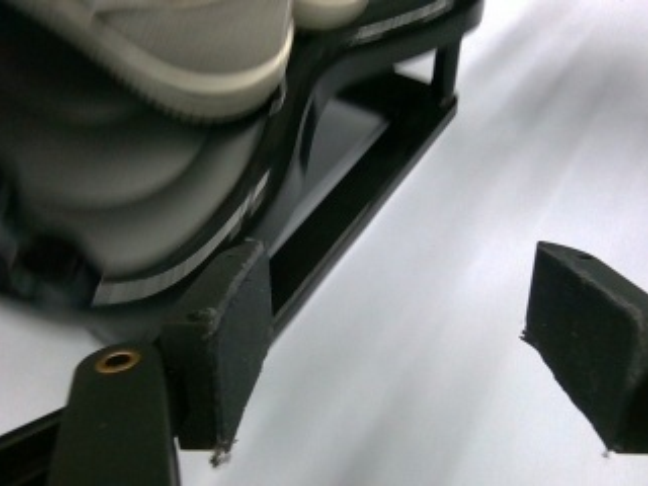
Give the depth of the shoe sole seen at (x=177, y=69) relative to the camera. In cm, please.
15.3 cm

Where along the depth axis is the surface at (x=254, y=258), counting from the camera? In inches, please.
3.7 in

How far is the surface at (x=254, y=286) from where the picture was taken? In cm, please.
9.2 cm

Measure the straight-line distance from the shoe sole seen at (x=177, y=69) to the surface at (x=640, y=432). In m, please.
0.161 m

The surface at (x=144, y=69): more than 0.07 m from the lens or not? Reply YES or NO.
YES

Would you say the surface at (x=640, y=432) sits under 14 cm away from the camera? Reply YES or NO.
YES

